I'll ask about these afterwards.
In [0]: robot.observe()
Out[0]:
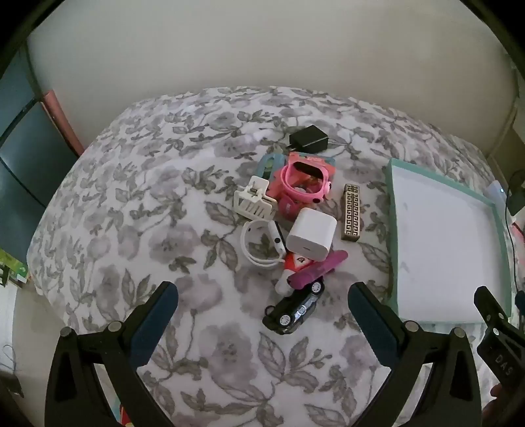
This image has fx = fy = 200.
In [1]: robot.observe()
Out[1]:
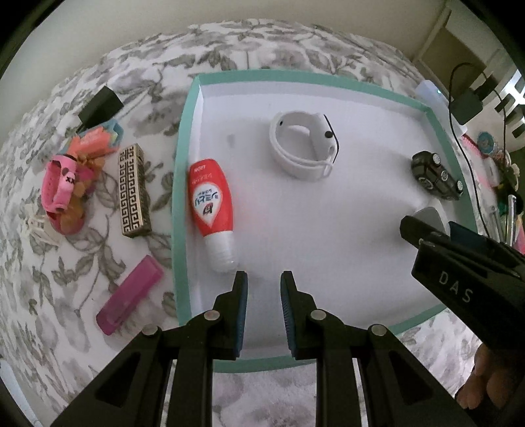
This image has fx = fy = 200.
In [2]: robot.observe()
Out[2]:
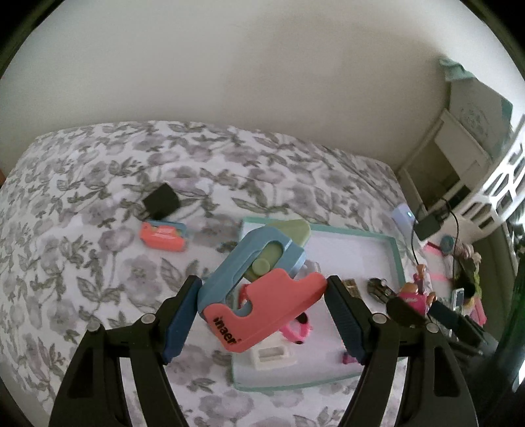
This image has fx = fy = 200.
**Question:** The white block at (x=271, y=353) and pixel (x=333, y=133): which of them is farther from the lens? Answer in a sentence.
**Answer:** Measured from the camera, the farther of the white block at (x=271, y=353) and pixel (x=333, y=133) is pixel (x=333, y=133).

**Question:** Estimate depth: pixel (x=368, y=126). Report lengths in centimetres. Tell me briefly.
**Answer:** The camera is separated from pixel (x=368, y=126) by 47.0 cm.

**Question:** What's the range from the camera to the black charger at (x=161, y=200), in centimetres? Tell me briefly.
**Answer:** The depth of the black charger at (x=161, y=200) is 27.9 cm.

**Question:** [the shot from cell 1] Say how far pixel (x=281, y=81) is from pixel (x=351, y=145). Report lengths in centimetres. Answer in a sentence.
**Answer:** The direct distance between pixel (x=281, y=81) and pixel (x=351, y=145) works out to 9.3 cm.

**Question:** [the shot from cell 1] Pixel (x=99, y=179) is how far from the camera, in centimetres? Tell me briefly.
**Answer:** Pixel (x=99, y=179) is at a depth of 14.9 cm.

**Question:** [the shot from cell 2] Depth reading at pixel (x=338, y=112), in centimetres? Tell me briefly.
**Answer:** The image puts pixel (x=338, y=112) at a depth of 44.8 cm.

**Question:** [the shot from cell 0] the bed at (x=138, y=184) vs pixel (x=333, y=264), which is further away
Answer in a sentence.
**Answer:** Looking at the bed at (x=138, y=184) and pixel (x=333, y=264), the one further back is the bed at (x=138, y=184).

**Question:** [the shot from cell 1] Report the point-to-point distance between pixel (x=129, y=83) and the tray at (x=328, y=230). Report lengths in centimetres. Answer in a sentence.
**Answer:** Taking depth into account, pixel (x=129, y=83) and the tray at (x=328, y=230) are 29.8 cm apart.

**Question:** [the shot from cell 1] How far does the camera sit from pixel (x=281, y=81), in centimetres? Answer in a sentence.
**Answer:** Seen from the camera, pixel (x=281, y=81) lies at a depth of 16.1 cm.

